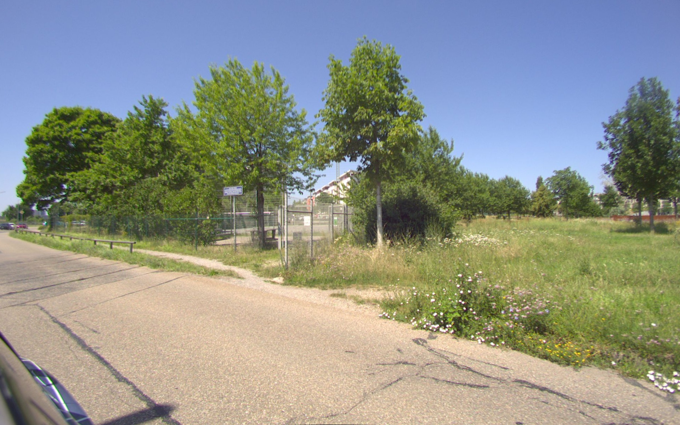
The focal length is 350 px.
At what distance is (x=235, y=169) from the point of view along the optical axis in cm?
1583

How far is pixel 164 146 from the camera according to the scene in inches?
1186

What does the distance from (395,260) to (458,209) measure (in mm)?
7902

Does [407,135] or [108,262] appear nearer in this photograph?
[407,135]

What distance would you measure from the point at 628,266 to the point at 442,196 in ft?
24.7

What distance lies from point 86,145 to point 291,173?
117 feet

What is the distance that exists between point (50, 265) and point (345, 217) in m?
11.0

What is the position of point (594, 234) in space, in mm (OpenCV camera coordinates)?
(15172, 1340, 20633)

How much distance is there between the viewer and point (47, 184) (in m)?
37.2

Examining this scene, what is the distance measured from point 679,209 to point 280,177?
47.3 metres

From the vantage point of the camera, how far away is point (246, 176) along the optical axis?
19132 millimetres

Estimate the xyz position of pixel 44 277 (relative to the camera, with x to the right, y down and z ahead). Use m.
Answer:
(-7.64, 1.68, 9.31)

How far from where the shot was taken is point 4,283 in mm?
8517

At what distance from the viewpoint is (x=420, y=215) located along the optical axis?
521 inches

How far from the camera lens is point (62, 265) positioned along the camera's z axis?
1206 centimetres

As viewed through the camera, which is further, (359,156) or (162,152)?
(162,152)

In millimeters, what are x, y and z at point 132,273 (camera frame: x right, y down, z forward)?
(-5636, 1684, 9858)

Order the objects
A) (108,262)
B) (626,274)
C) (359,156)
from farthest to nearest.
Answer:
1. (108,262)
2. (359,156)
3. (626,274)

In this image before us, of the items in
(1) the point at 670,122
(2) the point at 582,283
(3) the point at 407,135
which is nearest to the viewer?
(2) the point at 582,283

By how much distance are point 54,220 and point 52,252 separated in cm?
2969

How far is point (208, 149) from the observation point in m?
15.5

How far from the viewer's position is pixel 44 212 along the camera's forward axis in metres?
43.2
